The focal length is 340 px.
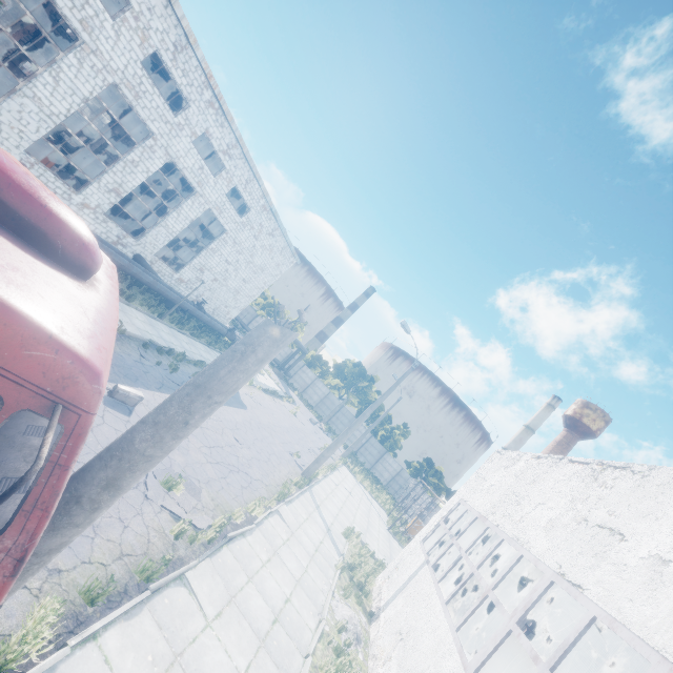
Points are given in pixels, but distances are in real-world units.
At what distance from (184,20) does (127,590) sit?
2167 cm

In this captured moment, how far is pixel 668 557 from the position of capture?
15.8 ft

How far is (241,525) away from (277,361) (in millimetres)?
40230

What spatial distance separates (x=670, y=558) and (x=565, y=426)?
85.9 metres

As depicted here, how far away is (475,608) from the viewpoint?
7.55m

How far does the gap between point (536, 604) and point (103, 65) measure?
23701 mm

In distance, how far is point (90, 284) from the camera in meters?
2.66

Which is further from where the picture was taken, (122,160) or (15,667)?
(122,160)

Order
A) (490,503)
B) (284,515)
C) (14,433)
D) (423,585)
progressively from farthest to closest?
(284,515) → (490,503) → (423,585) → (14,433)

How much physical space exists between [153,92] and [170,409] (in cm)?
2028

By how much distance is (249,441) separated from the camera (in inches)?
619

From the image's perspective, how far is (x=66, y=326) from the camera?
1839 millimetres

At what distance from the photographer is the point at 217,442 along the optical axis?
1262 cm

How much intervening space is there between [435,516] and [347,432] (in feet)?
19.5

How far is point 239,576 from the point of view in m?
7.77

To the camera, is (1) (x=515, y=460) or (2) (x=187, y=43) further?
(2) (x=187, y=43)

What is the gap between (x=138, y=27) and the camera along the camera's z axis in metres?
14.9

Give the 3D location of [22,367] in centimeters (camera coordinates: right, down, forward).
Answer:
(-149, 15, 159)

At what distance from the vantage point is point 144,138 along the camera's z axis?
18.2 meters

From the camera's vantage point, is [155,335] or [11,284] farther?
[155,335]

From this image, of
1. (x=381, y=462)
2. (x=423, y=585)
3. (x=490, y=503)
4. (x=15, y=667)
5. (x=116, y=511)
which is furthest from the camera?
(x=381, y=462)

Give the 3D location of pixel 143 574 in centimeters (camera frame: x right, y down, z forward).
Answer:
(-327, 403, 570)

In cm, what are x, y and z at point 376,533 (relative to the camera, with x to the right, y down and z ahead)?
(266, 1294, 2208)
